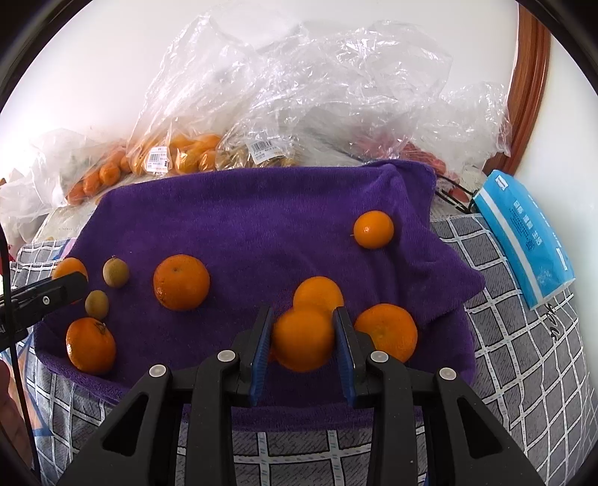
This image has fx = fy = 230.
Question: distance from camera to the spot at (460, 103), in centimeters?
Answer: I'd say 23.9 centimeters.

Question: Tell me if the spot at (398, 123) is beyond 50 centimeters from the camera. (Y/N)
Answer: N.

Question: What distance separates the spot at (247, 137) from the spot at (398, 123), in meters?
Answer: My estimate is 0.169 meters.

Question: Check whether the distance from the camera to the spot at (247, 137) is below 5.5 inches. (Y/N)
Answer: N.

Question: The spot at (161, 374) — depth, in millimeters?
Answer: The spot at (161, 374) sits about 62 millimeters away.

